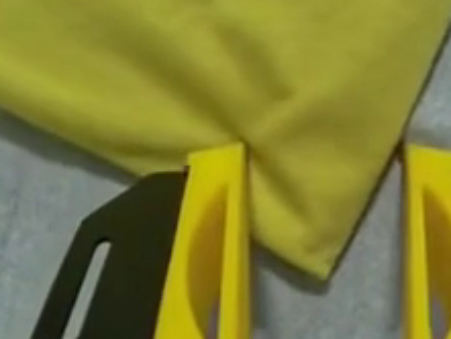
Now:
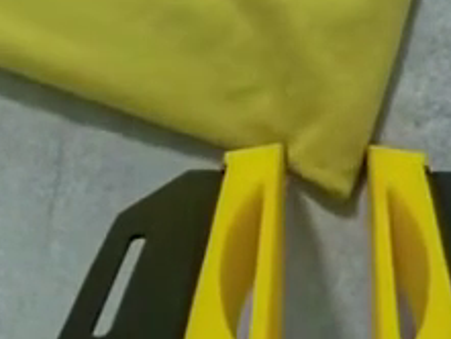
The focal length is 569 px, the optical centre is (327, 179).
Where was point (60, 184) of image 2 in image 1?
[16, 216]
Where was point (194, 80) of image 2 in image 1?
[183, 144]
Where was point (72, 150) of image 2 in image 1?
[34, 183]
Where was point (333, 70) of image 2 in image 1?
[330, 157]
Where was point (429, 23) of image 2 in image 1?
[427, 120]
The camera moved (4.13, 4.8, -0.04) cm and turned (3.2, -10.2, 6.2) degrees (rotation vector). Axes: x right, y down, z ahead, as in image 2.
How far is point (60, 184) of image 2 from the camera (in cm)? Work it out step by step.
Match in image 1: (16, 216)
Lens distortion: too large to triangulate
Depth ≈ 30.3 cm
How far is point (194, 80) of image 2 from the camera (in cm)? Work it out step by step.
Match in image 1: (183, 144)
Lens distortion: small
Without the rotation = (183, 144) rotated by (-3.2, 10.2, -6.2) degrees = (286, 186)
Parallax in y = 186 - 80 = 106 px
Pixels from centre = 186 - 179 = 7 px
Depth = (focal length * move down - pixels from centre * move ahead) / parallax = (569 * 4.8 - 7 * (-0.04)) / 106 = (2731.2 - (-0.28)) / 106 = 2731.48 / 106 = 25.8 cm
